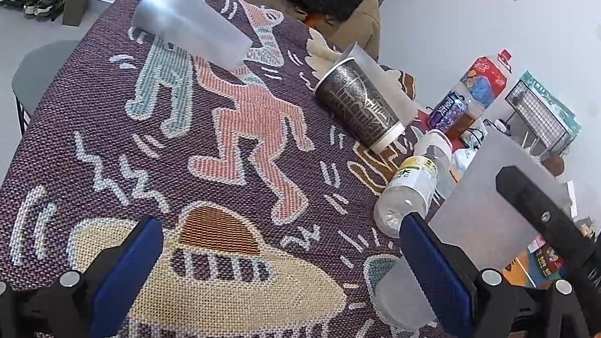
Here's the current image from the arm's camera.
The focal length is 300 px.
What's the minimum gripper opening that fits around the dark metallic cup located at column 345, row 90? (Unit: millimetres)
I'd say 73 millimetres.
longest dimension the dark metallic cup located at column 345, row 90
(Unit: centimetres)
Roughly 13.9 centimetres at its longest.
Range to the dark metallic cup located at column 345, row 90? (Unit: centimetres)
Looks like 42.3 centimetres.
